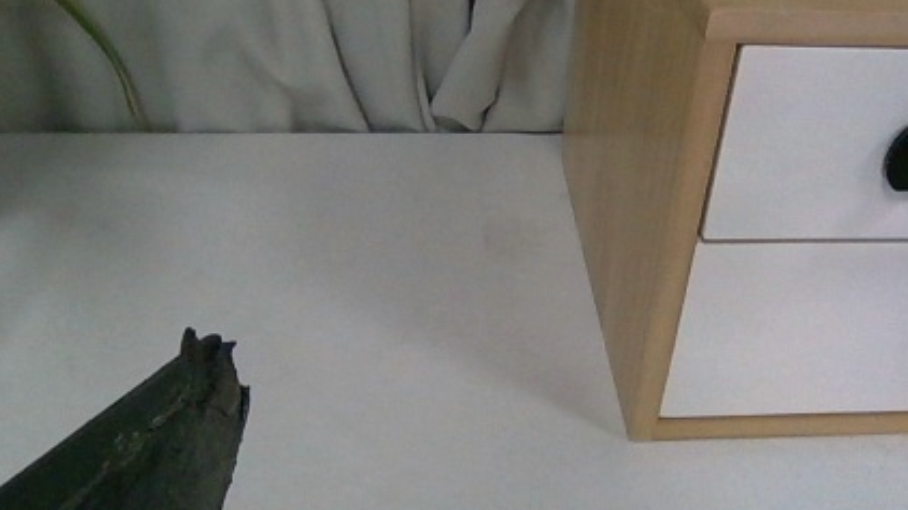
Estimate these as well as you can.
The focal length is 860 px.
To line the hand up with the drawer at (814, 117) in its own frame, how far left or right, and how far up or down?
Right: 98 mm, down: 54 mm
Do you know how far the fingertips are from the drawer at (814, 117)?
About 225 mm
